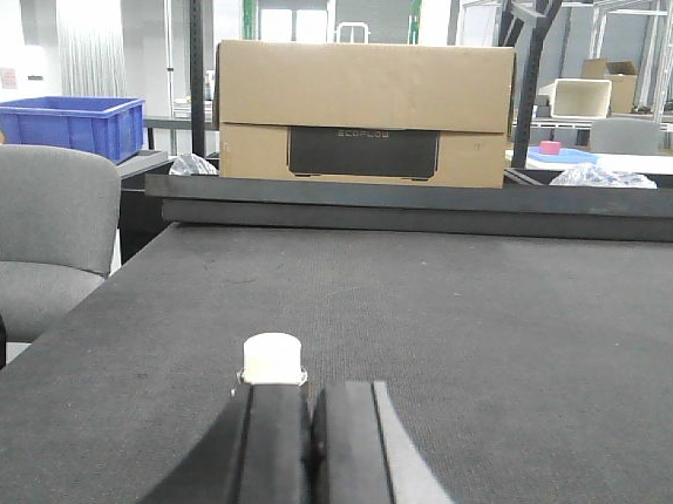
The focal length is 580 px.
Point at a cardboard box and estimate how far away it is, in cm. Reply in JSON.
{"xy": [361, 111], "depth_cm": 99.2}
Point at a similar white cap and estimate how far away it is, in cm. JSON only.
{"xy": [271, 358], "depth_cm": 37.6}
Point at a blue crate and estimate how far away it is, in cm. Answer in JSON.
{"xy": [68, 123], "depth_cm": 161.0}
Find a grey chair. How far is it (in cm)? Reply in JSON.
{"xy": [43, 235], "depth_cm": 140.5}
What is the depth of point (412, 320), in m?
0.577
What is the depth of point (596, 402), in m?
0.440
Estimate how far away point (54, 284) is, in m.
1.327
